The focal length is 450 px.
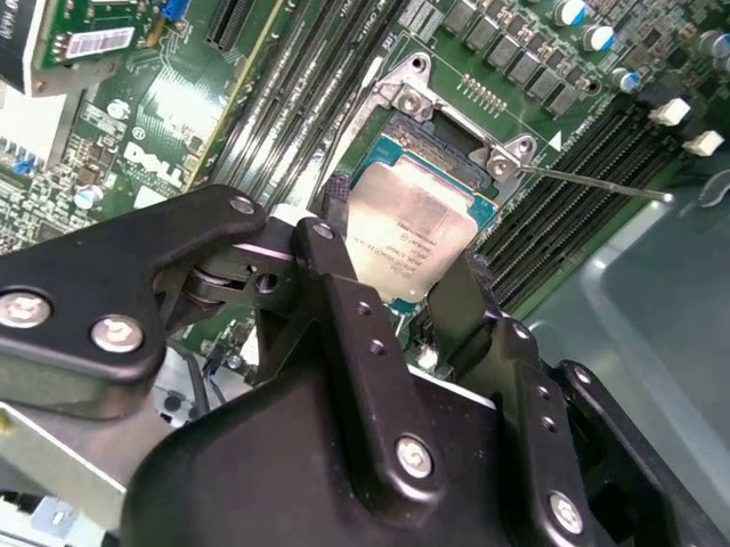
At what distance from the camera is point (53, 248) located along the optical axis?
0.068 metres

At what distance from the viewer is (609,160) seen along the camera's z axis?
18.7 centimetres

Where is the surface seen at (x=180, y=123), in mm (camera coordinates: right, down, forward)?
(-76, -62, 189)

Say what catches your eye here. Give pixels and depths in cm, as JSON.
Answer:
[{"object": "socket", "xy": [441, 143], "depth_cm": 18.6}, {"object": "cpu", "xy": [407, 235], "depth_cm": 14.6}]

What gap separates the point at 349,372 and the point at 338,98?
13.8 cm

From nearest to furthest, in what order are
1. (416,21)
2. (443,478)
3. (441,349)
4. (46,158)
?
(443,478) < (441,349) < (416,21) < (46,158)

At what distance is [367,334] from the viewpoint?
80 mm

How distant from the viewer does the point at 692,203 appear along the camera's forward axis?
186 mm

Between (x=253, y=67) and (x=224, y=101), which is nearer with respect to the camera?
(x=253, y=67)

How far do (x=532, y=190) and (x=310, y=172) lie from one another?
0.097 meters

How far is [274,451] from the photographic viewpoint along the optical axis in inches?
2.36

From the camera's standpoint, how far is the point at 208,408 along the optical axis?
0.224 meters

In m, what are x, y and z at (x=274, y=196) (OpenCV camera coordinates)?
(-0.039, -0.033, 0.201)

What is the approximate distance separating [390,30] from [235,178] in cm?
8.7

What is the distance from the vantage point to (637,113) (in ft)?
0.547

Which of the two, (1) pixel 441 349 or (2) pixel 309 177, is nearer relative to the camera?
(1) pixel 441 349

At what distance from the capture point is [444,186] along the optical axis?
14.5 cm

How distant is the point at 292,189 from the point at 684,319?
0.531 feet
